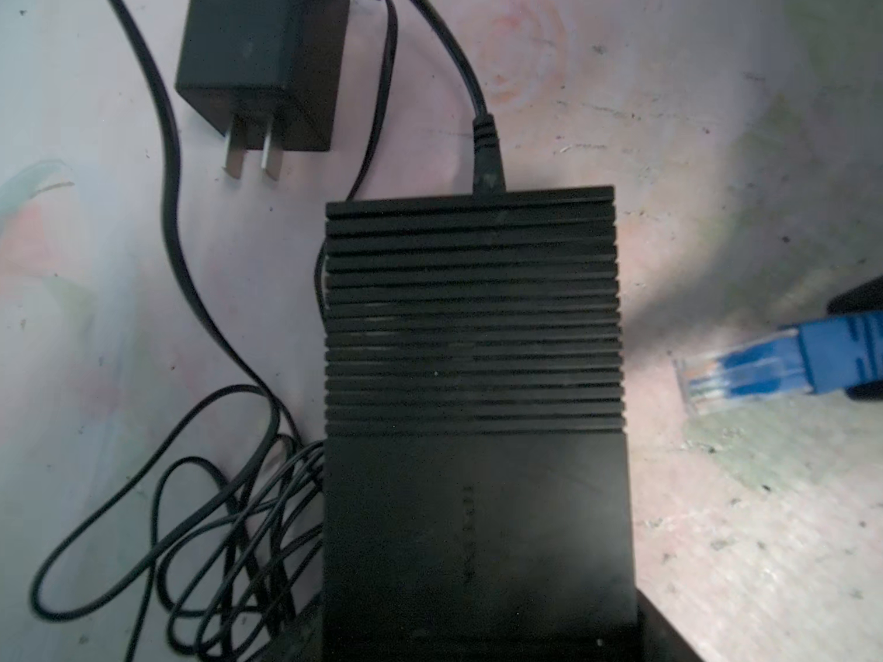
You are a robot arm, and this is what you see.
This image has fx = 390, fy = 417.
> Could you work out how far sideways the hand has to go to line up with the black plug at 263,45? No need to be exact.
55 millimeters left
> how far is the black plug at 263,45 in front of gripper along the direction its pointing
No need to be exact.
approximately 69 millimeters
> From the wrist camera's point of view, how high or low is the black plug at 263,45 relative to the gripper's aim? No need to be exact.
115 millimeters up
